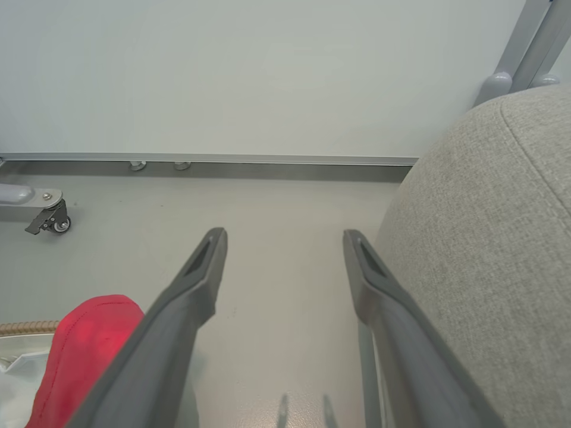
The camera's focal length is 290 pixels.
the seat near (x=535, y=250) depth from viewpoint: 0.133 m
